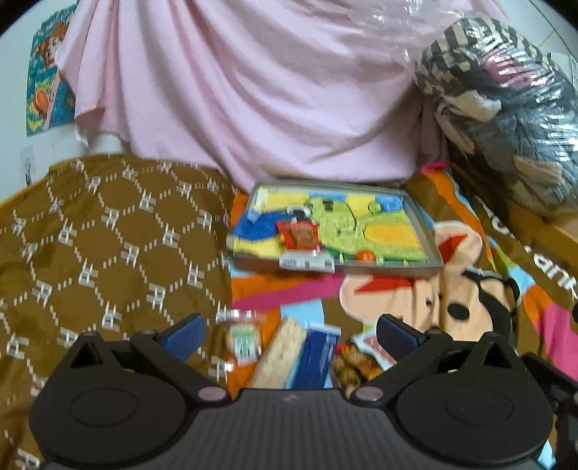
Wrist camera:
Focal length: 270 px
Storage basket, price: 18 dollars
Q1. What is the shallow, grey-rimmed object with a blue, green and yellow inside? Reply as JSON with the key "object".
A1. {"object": "tray"}

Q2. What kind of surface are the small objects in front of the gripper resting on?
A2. They are resting on a colourful patterned fabric.

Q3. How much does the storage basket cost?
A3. The storage basket costs 18 dollars.

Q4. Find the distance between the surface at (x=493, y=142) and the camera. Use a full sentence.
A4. The surface at (x=493, y=142) sits 40.3 cm from the camera.

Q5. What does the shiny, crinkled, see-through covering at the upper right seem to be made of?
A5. It seems to be made of thin plastic.

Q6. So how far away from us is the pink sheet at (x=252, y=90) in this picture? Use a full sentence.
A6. The z-distance from the camera to the pink sheet at (x=252, y=90) is 50.4 cm.

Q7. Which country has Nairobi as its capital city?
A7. Nairobi is the capital city of Kenya.

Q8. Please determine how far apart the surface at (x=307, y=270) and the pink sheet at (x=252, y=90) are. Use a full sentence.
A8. The segment joining the surface at (x=307, y=270) and the pink sheet at (x=252, y=90) has a length of 40.2 cm.

